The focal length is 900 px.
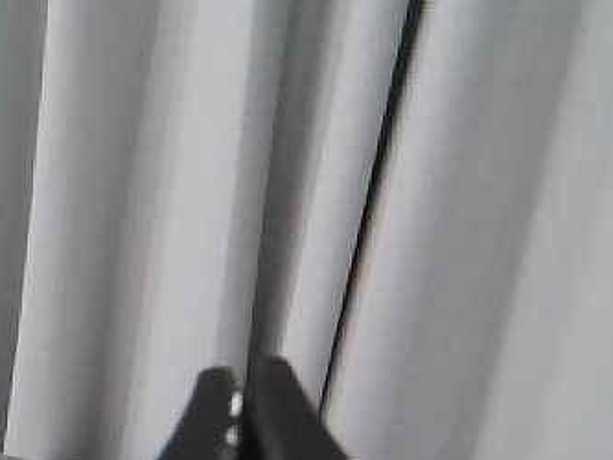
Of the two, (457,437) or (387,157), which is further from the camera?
(457,437)

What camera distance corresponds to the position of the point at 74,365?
712mm

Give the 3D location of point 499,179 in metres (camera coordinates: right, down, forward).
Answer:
(0.140, -0.037, 0.674)

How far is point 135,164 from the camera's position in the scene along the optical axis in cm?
68.8

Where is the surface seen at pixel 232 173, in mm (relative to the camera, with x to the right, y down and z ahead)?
(-52, -40, 640)

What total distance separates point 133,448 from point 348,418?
0.179 meters

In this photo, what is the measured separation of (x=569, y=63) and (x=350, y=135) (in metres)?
0.165

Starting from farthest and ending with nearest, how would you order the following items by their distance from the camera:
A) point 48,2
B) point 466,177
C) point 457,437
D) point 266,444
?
point 457,437 → point 466,177 → point 48,2 → point 266,444

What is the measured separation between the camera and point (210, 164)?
647mm

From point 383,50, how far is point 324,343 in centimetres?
21.5

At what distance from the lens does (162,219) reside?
67.9cm

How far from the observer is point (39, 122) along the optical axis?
0.642 meters

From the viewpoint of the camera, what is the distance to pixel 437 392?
0.704m

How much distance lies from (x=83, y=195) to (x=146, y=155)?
56 mm

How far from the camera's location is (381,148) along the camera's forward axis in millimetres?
659

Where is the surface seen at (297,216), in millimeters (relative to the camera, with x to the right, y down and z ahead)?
(-7, -10, 674)

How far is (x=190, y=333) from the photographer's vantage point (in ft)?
2.228

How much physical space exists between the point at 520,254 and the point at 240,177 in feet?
0.718

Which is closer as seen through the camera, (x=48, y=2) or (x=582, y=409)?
(x=48, y=2)

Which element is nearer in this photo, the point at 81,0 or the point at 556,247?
the point at 81,0

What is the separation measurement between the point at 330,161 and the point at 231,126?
0.075m

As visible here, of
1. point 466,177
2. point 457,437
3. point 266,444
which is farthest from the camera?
point 457,437

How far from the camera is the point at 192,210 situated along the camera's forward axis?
0.661m
